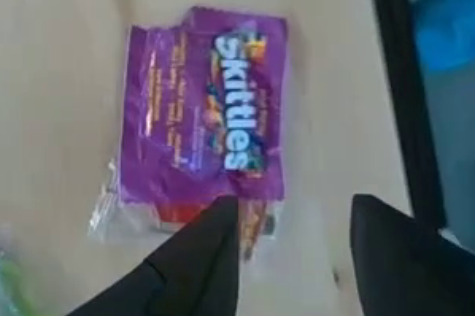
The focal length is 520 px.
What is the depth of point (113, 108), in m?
0.21
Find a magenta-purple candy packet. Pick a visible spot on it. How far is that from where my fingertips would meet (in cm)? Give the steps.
Where the fingertips would meet: pixel (302, 221), depth ≈ 11.0 cm
Magenta-purple candy packet: pixel (207, 64), depth ≈ 22.4 cm
Ahead = object depth - fingertip depth = 22.4 - 11.0 = 11.4 cm
Right of the fingertips ≈ -3.0 cm
Down from the fingertips ≈ -4.8 cm
Distance = sqrt(ahead^2 + right^2 + down^2) = sqrt(11.4^2 + (-3.0)^2 + (-4.8)^2) = 12.7 cm
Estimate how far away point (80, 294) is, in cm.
21.0
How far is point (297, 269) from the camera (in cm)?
24.7
